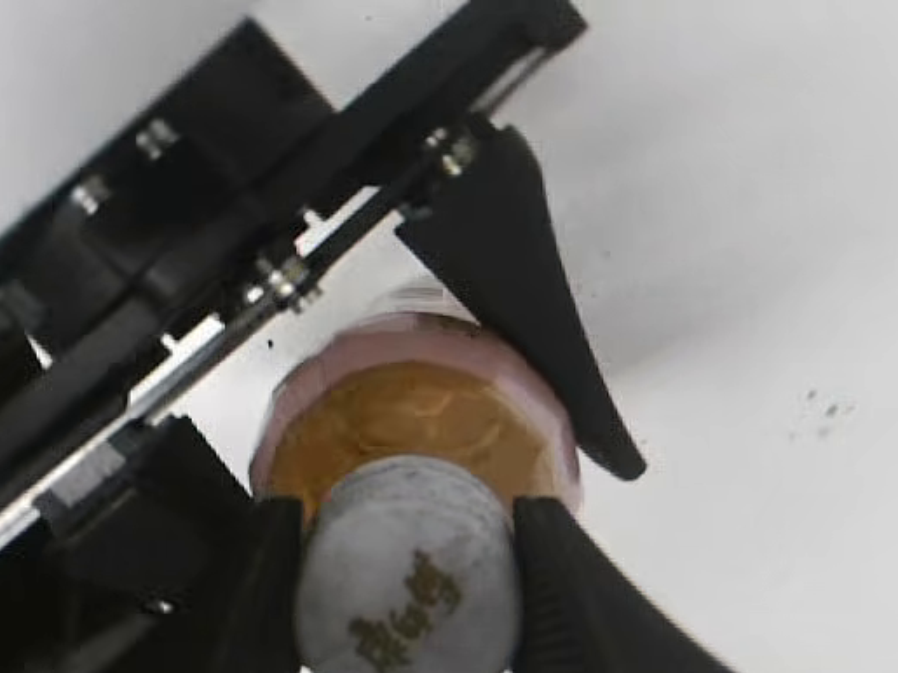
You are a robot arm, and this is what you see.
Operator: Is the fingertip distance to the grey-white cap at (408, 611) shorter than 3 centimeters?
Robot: yes
